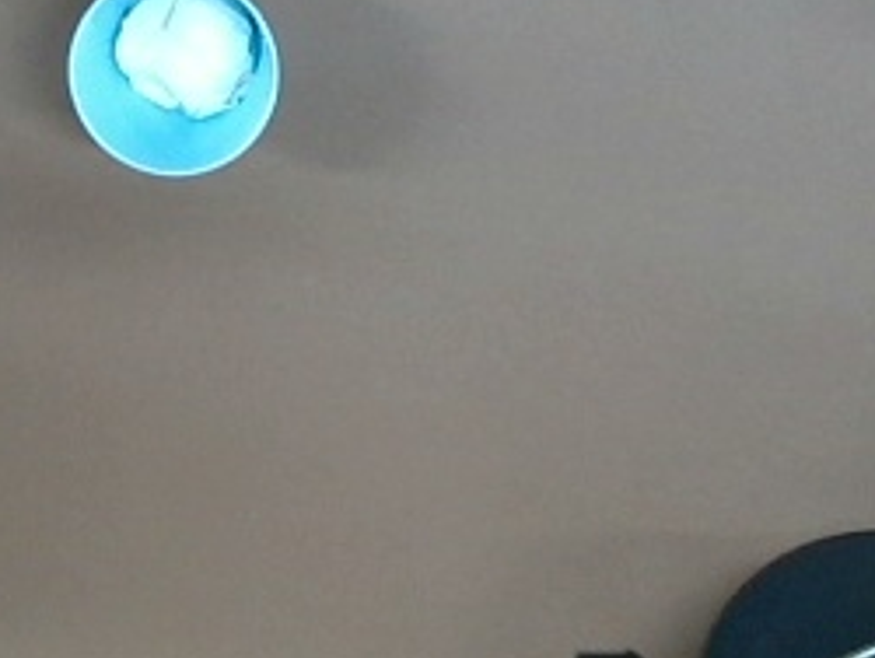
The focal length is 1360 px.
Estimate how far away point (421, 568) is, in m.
0.631
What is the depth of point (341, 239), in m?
0.589
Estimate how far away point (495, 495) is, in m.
0.619
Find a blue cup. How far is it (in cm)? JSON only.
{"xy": [173, 54], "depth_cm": 53.9}
